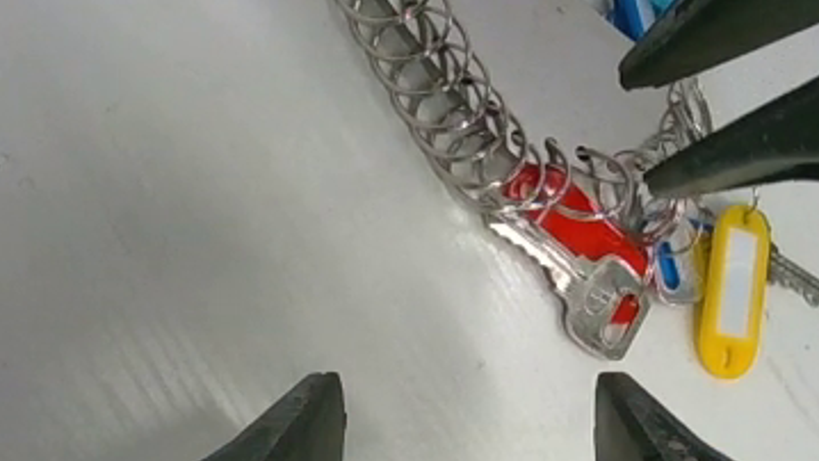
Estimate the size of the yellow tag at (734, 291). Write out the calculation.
True size ~ 4.9 cm
Edges: (722, 378), (746, 206)
Size in pixels = sqrt((746 - 722)**2 + (378 - 206)**2) = 174 px
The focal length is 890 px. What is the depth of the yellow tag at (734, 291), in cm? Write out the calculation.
Depth = focal length * true size / size in pixels = 890 * 4.9 / 174 = 25.1 cm
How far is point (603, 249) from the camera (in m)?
0.225
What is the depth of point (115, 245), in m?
0.164
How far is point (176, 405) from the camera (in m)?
0.165
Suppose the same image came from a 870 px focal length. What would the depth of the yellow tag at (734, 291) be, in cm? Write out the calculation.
Depth = focal length * true size / size in pixels = 870 * 4.9 / 174 = 24.5 cm
